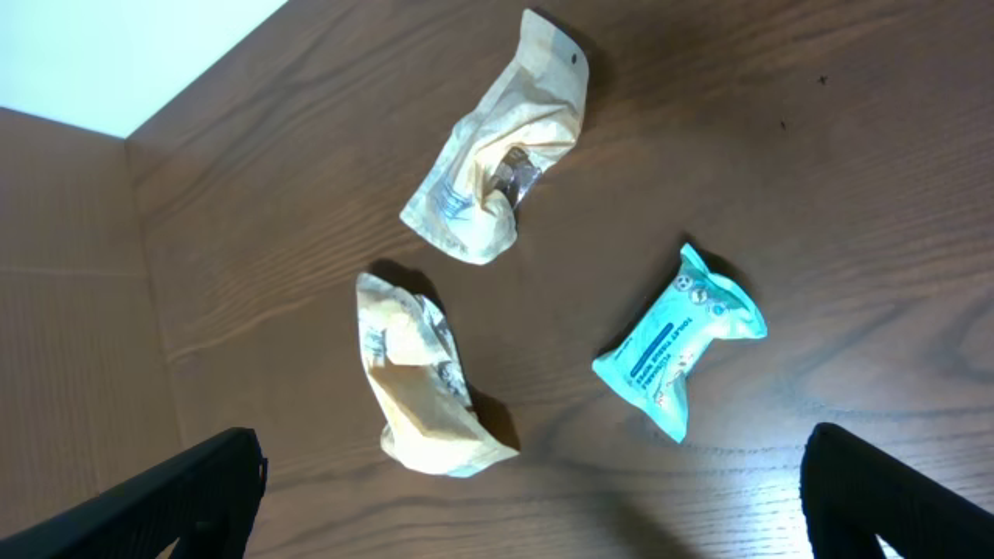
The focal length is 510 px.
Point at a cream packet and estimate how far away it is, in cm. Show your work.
Position in the image: (516, 134)
Endpoints: (443, 251), (572, 40)
Size in pixels = √((572 - 443)² + (251 - 40)²) = 247 px
True size ≈ 20.5 cm
Distance = focal length × true size / size in pixels = 510 × 20.5 / 247 = 42.3 cm
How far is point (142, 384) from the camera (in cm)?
65.5
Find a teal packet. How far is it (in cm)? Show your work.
Position in the image: (702, 311)
Endpoints: (633, 404), (732, 281)
Size in pixels = √((732 - 633)² + (404 - 281)²) = 158 px
True size ≈ 11.3 cm
Distance = focal length × true size / size in pixels = 510 × 11.3 / 158 = 36.5 cm
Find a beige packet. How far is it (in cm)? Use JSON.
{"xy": [437, 440], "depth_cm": 42.5}
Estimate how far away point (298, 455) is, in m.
0.571
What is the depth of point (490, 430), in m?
0.464
